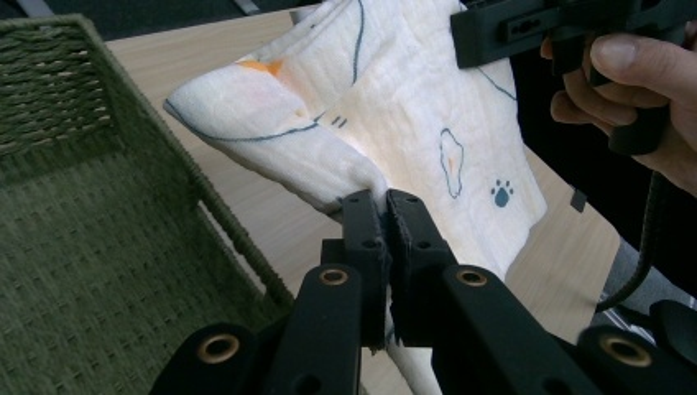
Quick one: the spot at (101,362) or the basket seen at (73,214), which is farther out from the camera? Reply in plain English.
=> In this photo, of the basket seen at (73,214) and the spot at (101,362), the more distant one is the basket seen at (73,214).
Quick one: the spot at (145,27) or the spot at (56,41), which is farther out from the camera? Reply in plain English.
=> In this photo, of the spot at (56,41) and the spot at (145,27), the more distant one is the spot at (145,27).
Quick one: the spot at (296,199) or the spot at (393,262), which is farther out from the camera? Reply in plain English.
=> In this photo, of the spot at (393,262) and the spot at (296,199), the more distant one is the spot at (296,199).
Quick one: the spot at (553,288) or the spot at (53,321), which is farther out from the camera? Reply in plain English.
=> In this photo, of the spot at (53,321) and the spot at (553,288), the more distant one is the spot at (553,288).
